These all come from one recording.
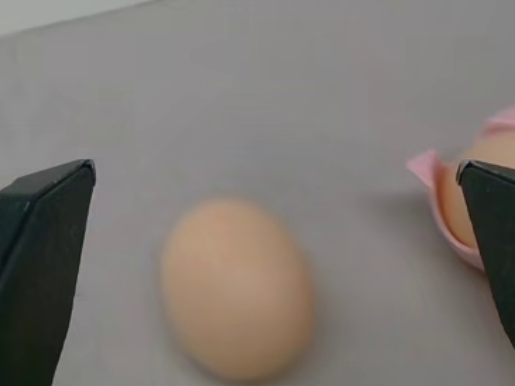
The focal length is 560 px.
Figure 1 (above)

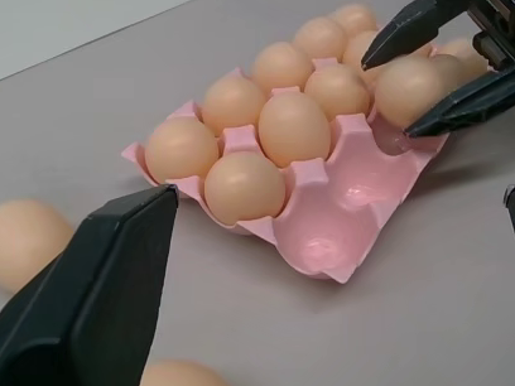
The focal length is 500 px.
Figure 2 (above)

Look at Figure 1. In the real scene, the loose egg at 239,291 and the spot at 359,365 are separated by 41 mm, point to point.
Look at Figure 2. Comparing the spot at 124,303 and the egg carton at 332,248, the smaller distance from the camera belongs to the spot at 124,303.
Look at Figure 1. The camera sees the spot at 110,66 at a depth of 227 mm.
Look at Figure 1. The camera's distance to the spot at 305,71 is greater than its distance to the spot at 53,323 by 154 mm.
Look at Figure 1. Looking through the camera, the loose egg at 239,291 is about 136 mm away.
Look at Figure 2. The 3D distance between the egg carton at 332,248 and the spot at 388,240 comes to 38 mm.
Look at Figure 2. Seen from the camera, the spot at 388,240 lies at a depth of 251 mm.
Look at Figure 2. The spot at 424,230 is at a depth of 255 mm.
